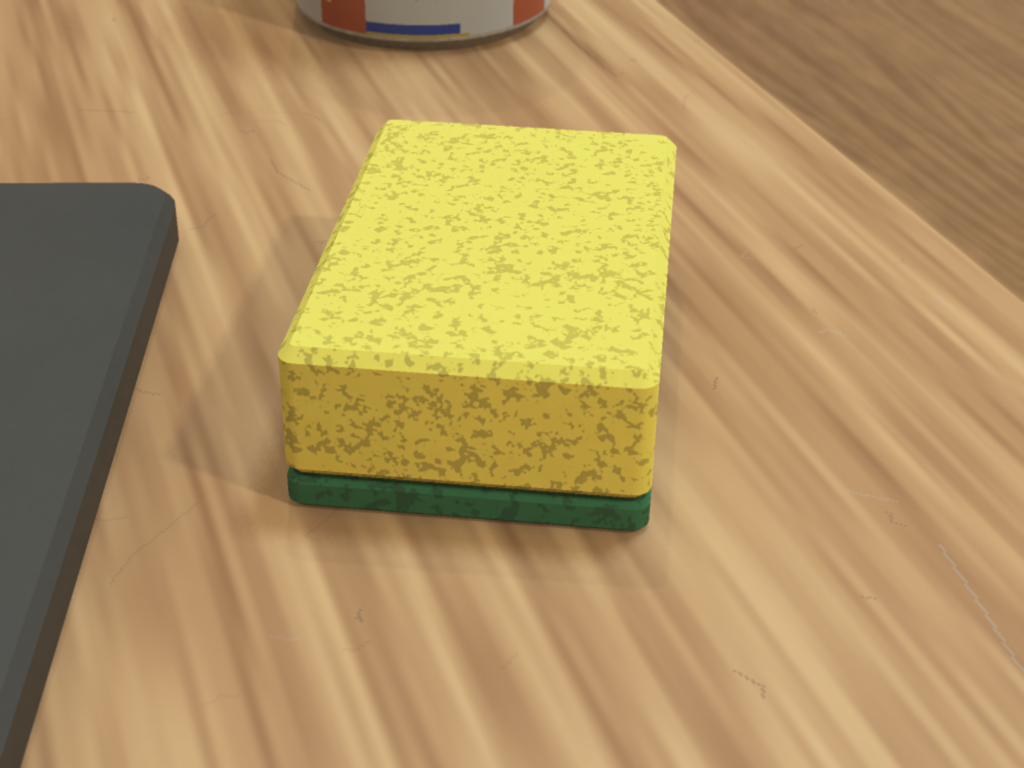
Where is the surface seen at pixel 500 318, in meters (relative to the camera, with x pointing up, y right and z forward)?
(0.011, -0.002, 0.265)

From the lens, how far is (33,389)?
10.97 inches

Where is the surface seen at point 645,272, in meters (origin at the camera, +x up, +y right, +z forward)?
(0.019, 0.023, 0.278)

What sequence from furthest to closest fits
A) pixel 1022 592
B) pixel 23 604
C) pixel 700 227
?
1. pixel 700 227
2. pixel 1022 592
3. pixel 23 604

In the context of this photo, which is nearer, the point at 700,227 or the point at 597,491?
the point at 597,491

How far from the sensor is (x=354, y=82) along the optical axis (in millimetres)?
425

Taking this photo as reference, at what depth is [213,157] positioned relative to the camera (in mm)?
386

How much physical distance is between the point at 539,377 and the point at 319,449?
0.04 meters

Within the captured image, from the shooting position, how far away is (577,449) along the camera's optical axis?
259mm

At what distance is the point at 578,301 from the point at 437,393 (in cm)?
3.0

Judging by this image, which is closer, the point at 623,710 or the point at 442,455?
the point at 623,710

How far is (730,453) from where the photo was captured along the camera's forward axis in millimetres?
286

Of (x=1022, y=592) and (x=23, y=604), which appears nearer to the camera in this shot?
(x=23, y=604)

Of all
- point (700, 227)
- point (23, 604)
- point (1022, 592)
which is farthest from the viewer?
point (700, 227)

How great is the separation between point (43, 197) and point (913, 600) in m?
0.20

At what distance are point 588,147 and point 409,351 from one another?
0.08 metres

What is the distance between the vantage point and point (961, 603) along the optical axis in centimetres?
25.3

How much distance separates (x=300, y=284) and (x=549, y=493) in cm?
9.3

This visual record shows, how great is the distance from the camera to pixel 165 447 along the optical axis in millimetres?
286

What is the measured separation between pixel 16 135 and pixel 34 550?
18.1cm

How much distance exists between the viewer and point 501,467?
0.860ft

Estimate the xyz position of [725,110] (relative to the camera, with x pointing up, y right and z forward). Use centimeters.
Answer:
(6.9, 5.4, 41.3)

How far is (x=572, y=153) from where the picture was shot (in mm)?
318
